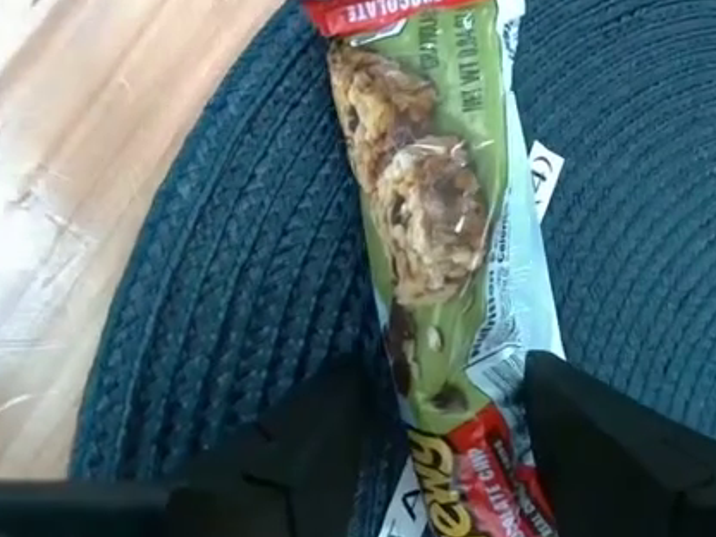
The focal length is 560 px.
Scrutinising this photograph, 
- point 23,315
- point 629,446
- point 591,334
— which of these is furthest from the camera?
point 591,334

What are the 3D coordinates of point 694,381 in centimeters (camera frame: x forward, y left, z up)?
(12.5, -7.9, -2.7)

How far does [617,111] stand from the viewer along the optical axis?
0.398 ft

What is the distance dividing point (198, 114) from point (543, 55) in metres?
0.071

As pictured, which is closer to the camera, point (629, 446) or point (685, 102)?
point (629, 446)

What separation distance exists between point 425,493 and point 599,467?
32mm

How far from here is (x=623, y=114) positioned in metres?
0.122

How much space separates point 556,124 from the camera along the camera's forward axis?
0.382 ft

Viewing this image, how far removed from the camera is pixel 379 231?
0.090 m

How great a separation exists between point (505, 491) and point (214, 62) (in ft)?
0.282

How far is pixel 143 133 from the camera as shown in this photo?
0.304 ft

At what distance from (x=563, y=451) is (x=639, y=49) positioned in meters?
0.095

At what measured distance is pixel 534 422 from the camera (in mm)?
93

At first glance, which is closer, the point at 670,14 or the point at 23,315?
the point at 23,315

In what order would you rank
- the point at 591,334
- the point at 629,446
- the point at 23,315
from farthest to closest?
the point at 591,334 → the point at 23,315 → the point at 629,446

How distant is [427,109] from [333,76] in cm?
1.7

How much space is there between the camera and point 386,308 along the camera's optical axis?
91 millimetres

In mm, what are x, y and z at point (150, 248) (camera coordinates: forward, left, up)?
(92, 33, 3)

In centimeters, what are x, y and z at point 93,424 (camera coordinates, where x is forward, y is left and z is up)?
(8.8, 4.1, -2.4)

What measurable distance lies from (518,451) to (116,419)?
0.064 meters

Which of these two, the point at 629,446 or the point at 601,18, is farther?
the point at 601,18

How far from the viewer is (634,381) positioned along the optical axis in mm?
119

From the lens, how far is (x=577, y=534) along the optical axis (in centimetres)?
7.9
